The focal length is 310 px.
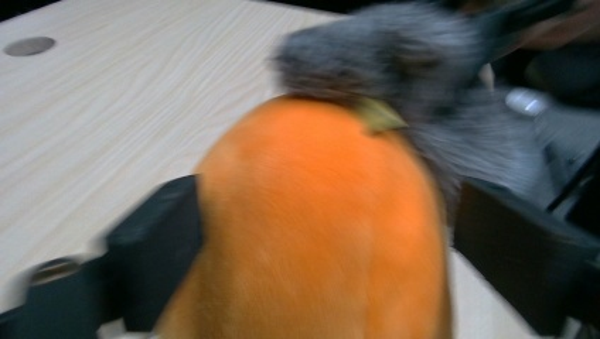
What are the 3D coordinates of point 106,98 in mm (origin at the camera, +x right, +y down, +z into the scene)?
(-187, -69, 295)

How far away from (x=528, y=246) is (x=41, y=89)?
0.39m

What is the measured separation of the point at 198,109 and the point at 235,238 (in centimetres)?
23.2

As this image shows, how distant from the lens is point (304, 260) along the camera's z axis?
0.266ft

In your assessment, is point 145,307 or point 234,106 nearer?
point 145,307

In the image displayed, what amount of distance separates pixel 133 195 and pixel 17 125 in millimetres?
145

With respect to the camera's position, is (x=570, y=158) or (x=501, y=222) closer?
(x=501, y=222)

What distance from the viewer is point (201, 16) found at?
43.0 cm

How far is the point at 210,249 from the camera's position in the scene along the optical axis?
0.09 meters

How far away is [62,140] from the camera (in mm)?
253

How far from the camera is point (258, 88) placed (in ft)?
1.04

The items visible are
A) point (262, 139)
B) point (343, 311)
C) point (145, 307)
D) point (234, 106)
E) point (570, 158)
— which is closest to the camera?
point (145, 307)

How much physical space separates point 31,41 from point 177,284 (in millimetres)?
448

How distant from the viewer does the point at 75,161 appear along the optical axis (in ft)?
0.78

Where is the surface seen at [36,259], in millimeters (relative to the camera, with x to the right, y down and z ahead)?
(-160, 54, 184)

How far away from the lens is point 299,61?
0.12 m

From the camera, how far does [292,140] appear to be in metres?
0.11
